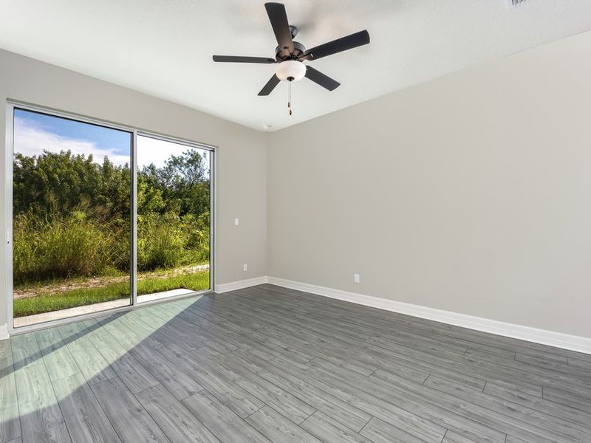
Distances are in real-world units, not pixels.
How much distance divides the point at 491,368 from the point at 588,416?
0.60 meters

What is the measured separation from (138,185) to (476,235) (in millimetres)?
4265

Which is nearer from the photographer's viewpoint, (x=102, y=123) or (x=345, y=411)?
(x=345, y=411)

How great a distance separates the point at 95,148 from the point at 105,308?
2030 mm

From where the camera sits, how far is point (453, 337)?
9.49 ft

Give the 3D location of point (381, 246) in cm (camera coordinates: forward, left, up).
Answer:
(388, -118, -35)

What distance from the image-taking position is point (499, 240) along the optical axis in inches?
118

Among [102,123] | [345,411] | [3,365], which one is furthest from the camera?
[102,123]

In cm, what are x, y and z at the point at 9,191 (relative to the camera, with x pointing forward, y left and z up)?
(287, 294, 31)

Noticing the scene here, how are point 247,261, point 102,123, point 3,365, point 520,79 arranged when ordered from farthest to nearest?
point 247,261 > point 102,123 > point 520,79 > point 3,365

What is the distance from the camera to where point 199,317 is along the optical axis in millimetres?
3440

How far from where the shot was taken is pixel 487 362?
2.41 metres

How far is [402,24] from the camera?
7.97ft

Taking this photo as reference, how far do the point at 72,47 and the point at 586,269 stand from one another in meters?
5.30

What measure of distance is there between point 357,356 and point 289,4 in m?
2.96

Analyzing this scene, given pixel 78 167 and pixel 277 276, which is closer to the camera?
pixel 78 167

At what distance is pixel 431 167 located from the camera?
3.46 m

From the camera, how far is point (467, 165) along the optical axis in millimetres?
3195

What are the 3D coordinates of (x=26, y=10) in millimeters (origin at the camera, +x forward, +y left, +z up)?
(2266, 2182, 1709)

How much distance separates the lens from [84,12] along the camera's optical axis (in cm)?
228

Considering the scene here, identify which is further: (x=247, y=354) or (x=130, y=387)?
(x=247, y=354)

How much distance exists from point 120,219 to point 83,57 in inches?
72.7

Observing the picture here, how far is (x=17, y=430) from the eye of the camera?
1.60 meters
